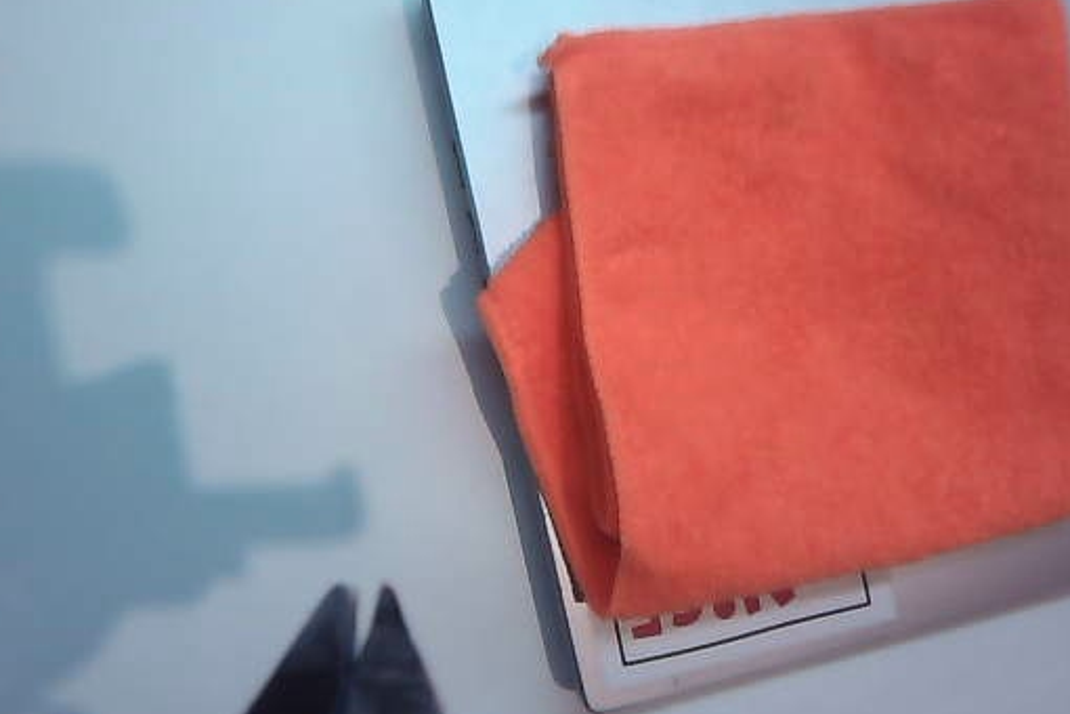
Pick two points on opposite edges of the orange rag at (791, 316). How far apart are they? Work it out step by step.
Real size ≈ 15.7 cm
Opposite edges: (756, 22), (823, 576)
Apparent size = sqrt((823 - 756)^2 + (576 - 22)^2) = 558 px
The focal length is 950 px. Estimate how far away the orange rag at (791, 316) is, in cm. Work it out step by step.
Depth = focal length * real size / apparent size = 950 * 15.7 / 558 = 26.7 cm
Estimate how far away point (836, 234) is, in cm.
27.9
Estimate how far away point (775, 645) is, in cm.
27.9
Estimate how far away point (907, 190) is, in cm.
28.0
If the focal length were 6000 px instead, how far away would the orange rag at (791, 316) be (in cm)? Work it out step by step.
Depth = focal length * real size / apparent size = 6000 * 15.7 / 558 = 168.8 cm
